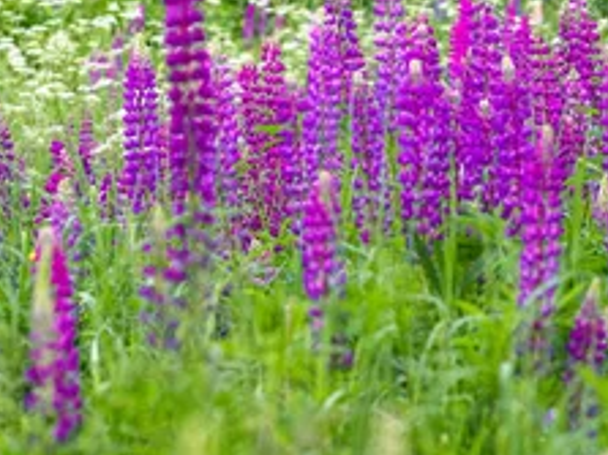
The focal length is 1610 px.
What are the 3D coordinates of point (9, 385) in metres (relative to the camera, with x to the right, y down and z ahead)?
(-0.64, 0.34, 3.61)

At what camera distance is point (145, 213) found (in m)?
4.68

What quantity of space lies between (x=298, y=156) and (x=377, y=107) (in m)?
0.52

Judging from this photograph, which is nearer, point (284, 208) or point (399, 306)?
point (399, 306)

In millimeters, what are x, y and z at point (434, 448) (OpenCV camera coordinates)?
(258, 436, 3175)

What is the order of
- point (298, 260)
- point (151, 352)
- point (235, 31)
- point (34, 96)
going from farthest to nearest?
point (235, 31), point (34, 96), point (298, 260), point (151, 352)

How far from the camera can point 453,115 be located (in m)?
4.63

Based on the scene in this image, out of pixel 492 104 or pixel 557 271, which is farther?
pixel 492 104

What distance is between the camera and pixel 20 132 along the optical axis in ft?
22.6

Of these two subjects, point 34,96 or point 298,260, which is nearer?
point 298,260

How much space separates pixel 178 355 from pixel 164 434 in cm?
42

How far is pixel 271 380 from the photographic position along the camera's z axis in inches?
130

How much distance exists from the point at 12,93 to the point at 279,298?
163 inches

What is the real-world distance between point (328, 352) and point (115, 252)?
1336 millimetres

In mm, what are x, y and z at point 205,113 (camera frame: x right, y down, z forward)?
(-215, -253, 3588)

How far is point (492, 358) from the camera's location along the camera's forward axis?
3.49 m

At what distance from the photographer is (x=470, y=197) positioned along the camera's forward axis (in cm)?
463

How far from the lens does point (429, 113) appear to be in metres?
4.58

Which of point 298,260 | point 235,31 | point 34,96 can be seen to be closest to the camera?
point 298,260

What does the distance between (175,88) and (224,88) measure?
5.27 ft

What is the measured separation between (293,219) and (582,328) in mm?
1260

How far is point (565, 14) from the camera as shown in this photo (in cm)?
562

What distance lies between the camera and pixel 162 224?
3.36 metres
